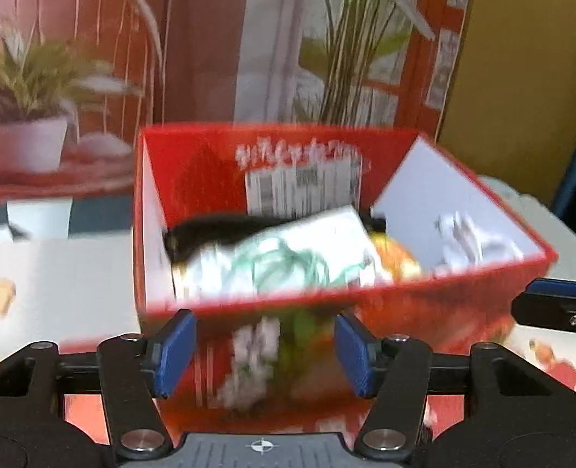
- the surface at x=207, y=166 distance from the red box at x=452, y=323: 26 cm
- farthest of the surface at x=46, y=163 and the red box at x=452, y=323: the surface at x=46, y=163
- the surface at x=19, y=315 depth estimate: 31 cm
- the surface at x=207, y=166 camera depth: 39 cm
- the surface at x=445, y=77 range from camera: 67 cm
